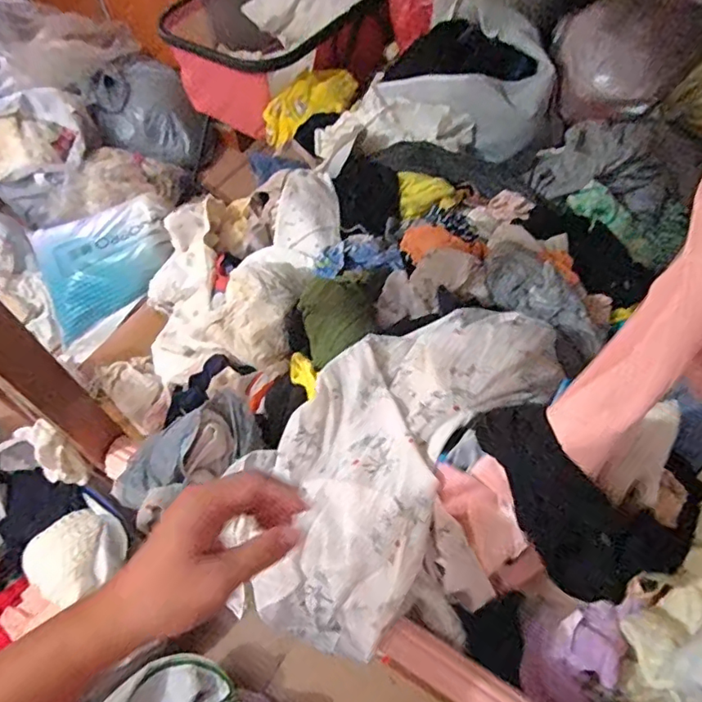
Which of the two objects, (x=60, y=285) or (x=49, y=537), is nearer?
(x=49, y=537)

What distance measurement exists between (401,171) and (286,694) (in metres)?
1.200

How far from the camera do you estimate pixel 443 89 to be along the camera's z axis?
122.7 centimetres

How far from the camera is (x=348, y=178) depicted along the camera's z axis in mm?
1141

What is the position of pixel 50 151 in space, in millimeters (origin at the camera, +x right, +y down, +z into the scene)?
(-1207, -800, 2135)

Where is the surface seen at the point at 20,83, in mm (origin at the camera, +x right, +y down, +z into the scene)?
(-1417, -1150, 2282)

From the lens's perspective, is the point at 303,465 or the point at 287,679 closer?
the point at 303,465

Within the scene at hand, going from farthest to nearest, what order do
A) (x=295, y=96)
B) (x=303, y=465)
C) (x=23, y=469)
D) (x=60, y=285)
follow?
(x=60, y=285), (x=295, y=96), (x=23, y=469), (x=303, y=465)

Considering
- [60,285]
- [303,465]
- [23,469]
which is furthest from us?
[60,285]

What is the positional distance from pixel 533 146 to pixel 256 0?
125.1 cm

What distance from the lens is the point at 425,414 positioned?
2.038 feet

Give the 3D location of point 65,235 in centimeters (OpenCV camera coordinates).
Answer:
(-102.0, -41.4, 190.2)

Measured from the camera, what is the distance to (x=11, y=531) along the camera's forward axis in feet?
3.986

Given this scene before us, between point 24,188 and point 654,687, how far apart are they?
2287 mm

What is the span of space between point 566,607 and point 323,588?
32.7 cm

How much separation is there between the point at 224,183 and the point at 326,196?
57.36 inches

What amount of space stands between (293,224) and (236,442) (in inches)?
20.08

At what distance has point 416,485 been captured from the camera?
22.57 inches

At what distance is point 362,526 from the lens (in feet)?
1.908

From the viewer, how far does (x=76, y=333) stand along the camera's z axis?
6.022 ft

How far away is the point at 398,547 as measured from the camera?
57.3 cm

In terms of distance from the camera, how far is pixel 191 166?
89.07 inches

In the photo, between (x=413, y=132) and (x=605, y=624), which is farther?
(x=413, y=132)
